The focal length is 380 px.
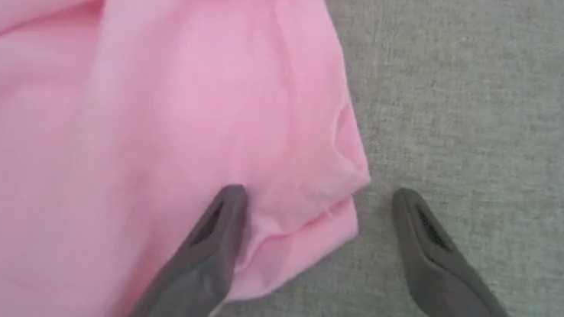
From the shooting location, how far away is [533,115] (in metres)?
0.099

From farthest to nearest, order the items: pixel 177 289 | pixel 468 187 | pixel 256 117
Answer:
pixel 256 117
pixel 468 187
pixel 177 289

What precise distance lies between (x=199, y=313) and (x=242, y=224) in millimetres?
28

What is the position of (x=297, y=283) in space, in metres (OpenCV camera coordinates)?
(0.004, 0.031, 0.094)

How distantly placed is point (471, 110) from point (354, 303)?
6.1 cm

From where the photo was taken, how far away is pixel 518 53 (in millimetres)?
106

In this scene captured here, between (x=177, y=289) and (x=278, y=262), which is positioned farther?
(x=278, y=262)

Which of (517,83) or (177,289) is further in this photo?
(517,83)

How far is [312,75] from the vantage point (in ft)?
0.367

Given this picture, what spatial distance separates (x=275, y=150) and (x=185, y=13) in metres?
0.056

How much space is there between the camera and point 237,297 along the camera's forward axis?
94mm

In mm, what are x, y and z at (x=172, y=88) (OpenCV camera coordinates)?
(-34, -22, 119)

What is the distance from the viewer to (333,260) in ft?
0.309

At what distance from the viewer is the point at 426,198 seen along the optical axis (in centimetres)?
9.5

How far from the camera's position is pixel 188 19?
0.126 metres

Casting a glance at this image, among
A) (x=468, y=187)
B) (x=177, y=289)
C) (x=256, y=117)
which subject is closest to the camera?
(x=177, y=289)

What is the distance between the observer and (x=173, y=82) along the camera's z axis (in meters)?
0.120

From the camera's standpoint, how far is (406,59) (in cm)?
11.1

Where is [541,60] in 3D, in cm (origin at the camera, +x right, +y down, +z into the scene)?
(7.6, -2.9, 10.4)

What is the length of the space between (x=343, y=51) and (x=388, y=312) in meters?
0.075

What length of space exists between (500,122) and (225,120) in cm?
7.9

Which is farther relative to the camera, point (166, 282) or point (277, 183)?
point (277, 183)

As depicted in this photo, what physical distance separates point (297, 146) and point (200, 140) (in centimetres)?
3.0
